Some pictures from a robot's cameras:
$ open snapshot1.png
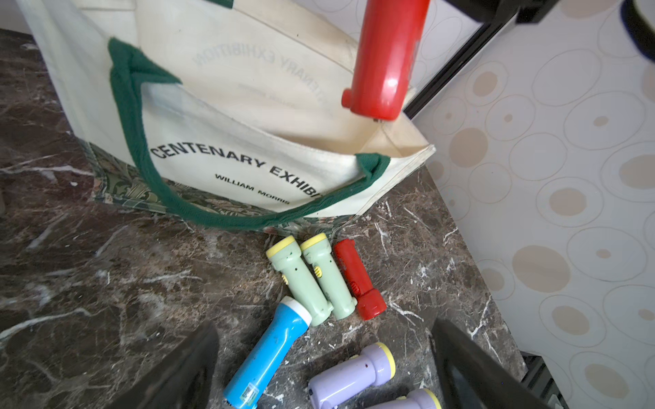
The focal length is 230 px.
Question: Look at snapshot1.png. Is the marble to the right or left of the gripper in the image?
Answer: left

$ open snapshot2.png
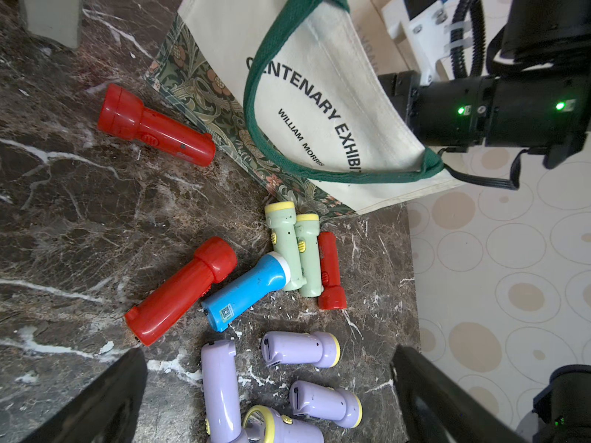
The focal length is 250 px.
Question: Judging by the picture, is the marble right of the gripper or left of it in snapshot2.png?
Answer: left

